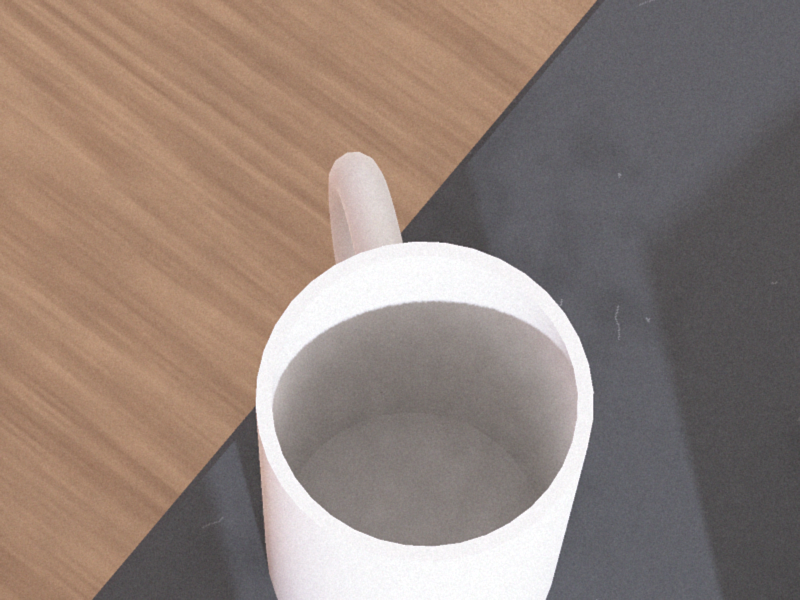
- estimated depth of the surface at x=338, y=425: 67.2 cm.
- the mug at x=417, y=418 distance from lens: 67.9 cm.
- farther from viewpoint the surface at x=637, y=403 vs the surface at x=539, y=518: The surface at x=637, y=403.
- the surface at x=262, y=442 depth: 57.4 cm.
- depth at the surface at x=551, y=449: 63.4 cm.
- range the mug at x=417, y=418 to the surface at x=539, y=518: 11.2 cm.
